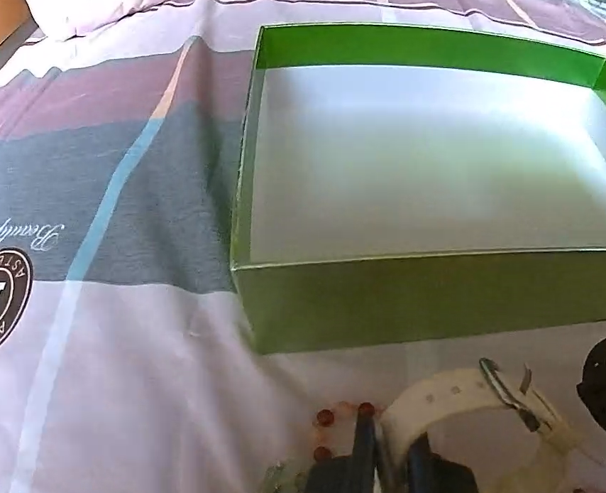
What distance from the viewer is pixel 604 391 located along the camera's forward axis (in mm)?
134

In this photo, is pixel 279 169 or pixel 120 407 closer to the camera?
pixel 120 407

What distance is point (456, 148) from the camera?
294mm

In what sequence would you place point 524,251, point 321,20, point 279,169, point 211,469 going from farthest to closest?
point 321,20 > point 279,169 > point 211,469 > point 524,251

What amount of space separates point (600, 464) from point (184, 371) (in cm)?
21.0

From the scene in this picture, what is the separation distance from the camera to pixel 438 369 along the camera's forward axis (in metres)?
0.194

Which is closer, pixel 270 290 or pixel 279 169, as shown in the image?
pixel 270 290

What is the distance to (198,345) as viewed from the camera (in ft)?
0.684

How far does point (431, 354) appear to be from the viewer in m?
0.200

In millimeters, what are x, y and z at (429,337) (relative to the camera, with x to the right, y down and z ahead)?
(62, 44, 204)

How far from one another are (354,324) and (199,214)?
0.411 feet

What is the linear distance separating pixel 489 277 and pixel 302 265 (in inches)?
2.94

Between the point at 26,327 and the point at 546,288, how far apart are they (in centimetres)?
28.1

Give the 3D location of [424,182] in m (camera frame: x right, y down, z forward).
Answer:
(0.077, -0.042, 0.272)

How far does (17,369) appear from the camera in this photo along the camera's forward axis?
0.673 ft

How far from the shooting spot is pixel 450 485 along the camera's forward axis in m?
0.074

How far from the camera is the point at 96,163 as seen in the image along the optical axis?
304 mm

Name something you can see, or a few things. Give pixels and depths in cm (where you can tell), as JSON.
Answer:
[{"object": "green box", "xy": [459, 305], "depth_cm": 17.8}, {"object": "cream watch", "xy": [477, 416]}, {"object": "bedsheet", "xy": [69, 397], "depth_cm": 19.4}]
